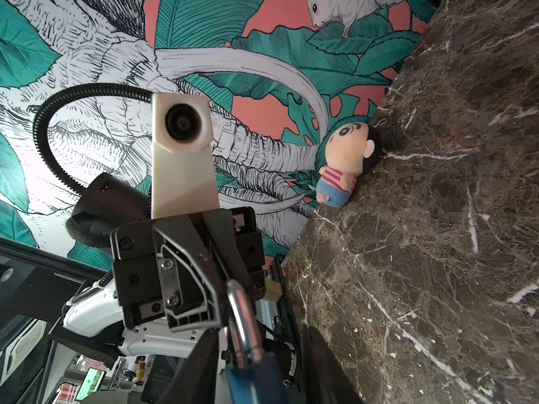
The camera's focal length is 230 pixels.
Query: Would a block dropped immediately to the image-left of the blue lock at pixel 255,381 crowd the space between the blue lock at pixel 255,381 and the doll at pixel 345,164?
Result: no
Query: In a frame centered on the blue lock at pixel 255,381 with image x pointing right, is the x coordinate of the doll at pixel 345,164 negative or positive?
Result: positive
